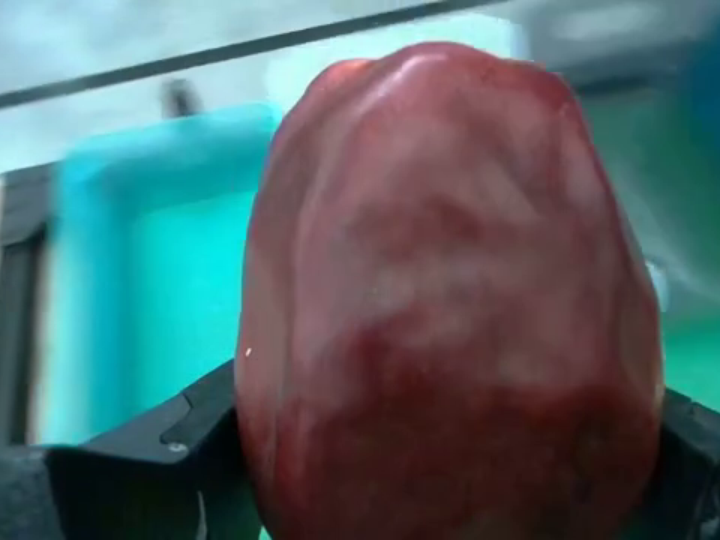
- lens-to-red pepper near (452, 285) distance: 2in
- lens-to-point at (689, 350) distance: 11in
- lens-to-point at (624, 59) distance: 13in
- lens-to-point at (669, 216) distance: 12in
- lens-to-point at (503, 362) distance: 2in
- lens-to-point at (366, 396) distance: 2in
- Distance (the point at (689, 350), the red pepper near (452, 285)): 11in
